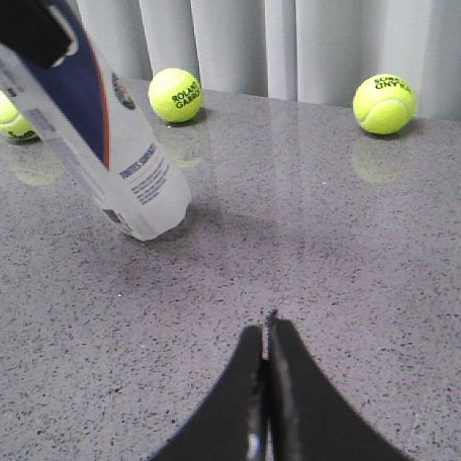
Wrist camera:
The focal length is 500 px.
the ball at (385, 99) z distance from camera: 0.55m.
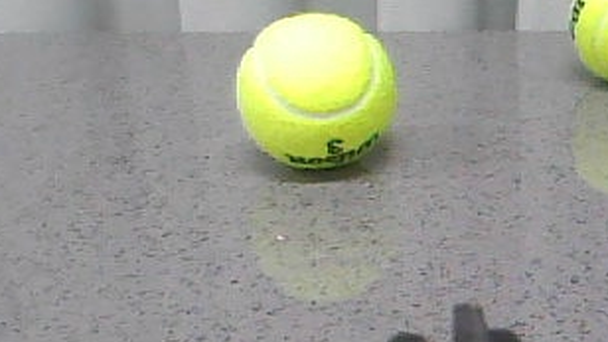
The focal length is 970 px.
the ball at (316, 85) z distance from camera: 0.40m.
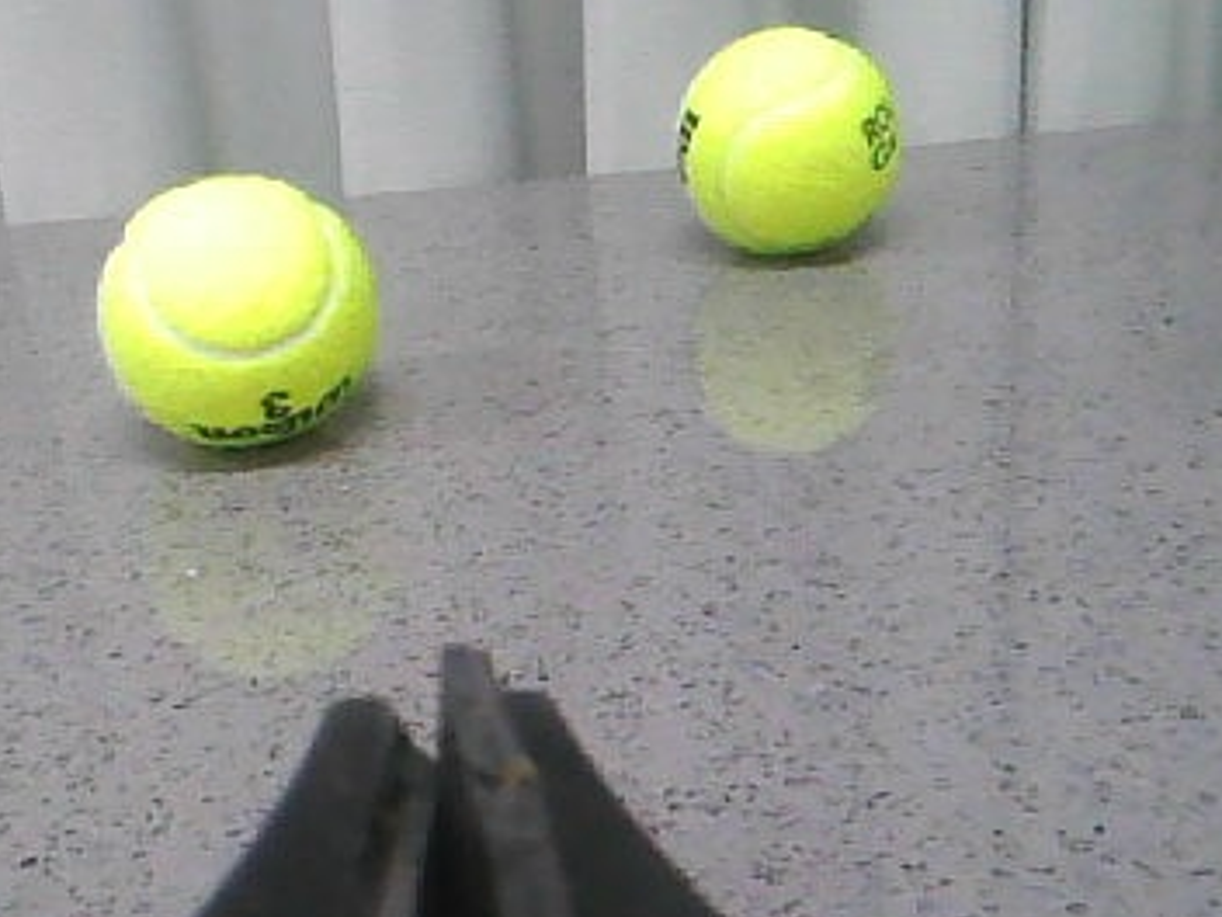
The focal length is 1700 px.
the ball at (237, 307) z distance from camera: 0.40m.
